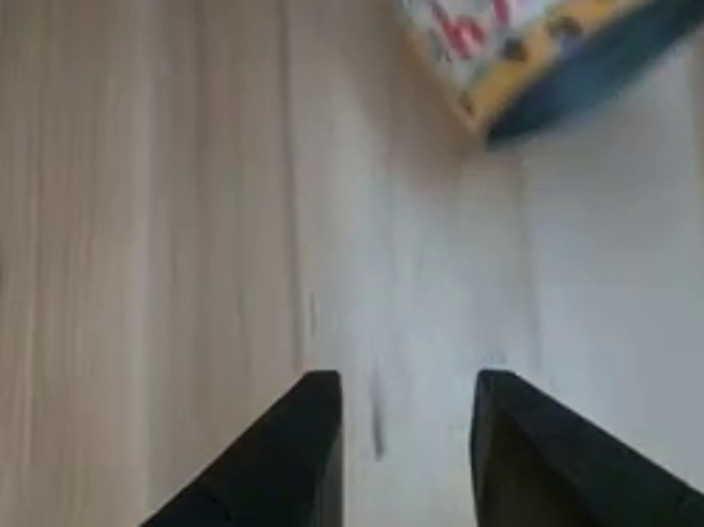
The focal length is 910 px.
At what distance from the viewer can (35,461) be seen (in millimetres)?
192

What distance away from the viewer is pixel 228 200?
8.20 inches

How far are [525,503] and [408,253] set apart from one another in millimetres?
125

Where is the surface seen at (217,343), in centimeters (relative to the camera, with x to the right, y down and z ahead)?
(-3.0, 1.8, 20.1)

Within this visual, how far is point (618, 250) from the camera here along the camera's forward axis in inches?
8.34

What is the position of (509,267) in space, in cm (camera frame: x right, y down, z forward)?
(3.6, 0.1, 20.9)

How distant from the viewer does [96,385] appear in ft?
0.65

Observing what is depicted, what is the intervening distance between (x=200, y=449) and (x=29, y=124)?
0.278ft

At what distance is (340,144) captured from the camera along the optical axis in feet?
0.70

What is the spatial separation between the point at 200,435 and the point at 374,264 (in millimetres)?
54

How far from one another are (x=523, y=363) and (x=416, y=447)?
30 mm

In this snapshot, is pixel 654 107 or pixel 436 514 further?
pixel 654 107

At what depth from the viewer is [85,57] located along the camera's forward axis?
21.4cm

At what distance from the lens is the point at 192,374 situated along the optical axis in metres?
0.20

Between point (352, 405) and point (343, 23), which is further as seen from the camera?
point (343, 23)

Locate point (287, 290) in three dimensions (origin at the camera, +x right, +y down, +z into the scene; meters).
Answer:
(-0.015, 0.006, 0.205)

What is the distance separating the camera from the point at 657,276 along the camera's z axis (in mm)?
211

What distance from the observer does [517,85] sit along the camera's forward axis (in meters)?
0.17

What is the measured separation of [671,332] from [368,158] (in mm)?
79

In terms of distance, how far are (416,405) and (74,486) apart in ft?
0.25

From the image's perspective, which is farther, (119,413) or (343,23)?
(343,23)
